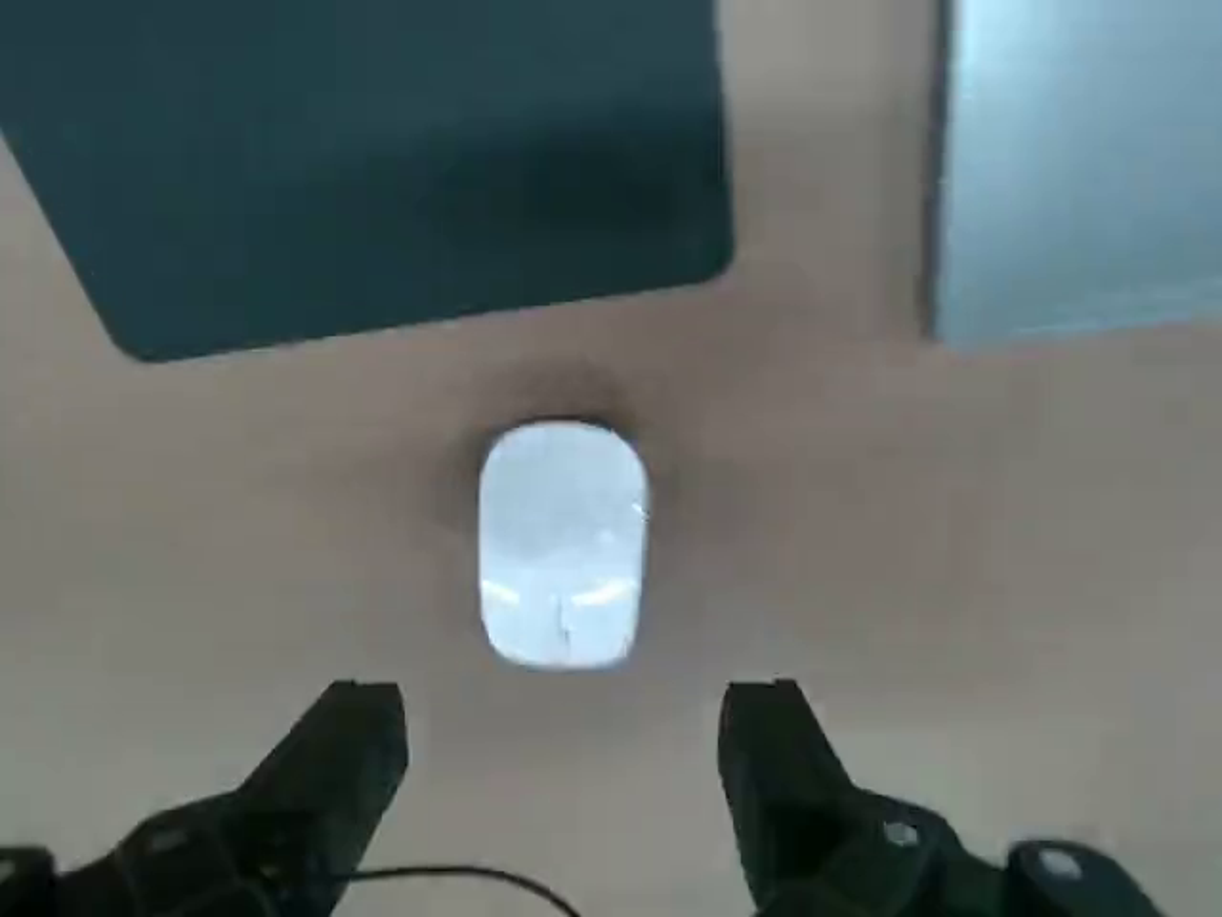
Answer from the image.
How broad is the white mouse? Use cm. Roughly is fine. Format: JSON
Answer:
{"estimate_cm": 6}
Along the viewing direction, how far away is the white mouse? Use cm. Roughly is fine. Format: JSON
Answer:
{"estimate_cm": 25}
